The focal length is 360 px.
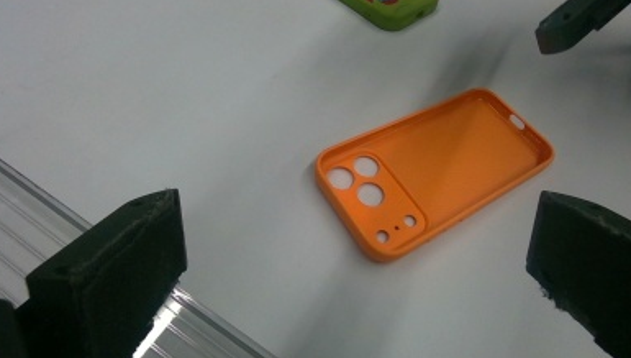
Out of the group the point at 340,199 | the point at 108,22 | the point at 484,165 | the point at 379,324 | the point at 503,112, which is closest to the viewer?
the point at 379,324

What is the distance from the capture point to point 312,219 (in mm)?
203

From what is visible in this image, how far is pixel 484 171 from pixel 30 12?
0.360 meters

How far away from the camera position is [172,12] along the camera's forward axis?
29.6cm

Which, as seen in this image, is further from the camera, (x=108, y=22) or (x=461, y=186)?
(x=108, y=22)

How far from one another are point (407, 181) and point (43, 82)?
25.2cm

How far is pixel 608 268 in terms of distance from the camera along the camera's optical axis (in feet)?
0.221

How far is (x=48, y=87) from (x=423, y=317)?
277 mm

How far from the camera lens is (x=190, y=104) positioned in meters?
0.244

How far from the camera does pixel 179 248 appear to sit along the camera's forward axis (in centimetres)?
8.5

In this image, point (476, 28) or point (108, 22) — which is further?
point (476, 28)

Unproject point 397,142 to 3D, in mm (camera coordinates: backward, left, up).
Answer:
(-235, -55, 24)

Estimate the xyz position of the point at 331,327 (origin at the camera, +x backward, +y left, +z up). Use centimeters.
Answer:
(-17.2, -0.8, -7.2)

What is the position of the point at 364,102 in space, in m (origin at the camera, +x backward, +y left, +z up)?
(-0.255, -0.036, 0.055)

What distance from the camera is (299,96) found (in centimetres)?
25.4

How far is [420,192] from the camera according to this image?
215 millimetres

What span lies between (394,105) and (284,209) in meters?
0.114

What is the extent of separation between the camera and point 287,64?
27.1 centimetres

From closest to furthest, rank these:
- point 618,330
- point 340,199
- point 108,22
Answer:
point 618,330
point 340,199
point 108,22

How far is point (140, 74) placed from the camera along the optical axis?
0.838ft

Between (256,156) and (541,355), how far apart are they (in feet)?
0.614

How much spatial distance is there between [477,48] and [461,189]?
0.496 feet

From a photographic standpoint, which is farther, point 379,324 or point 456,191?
point 456,191
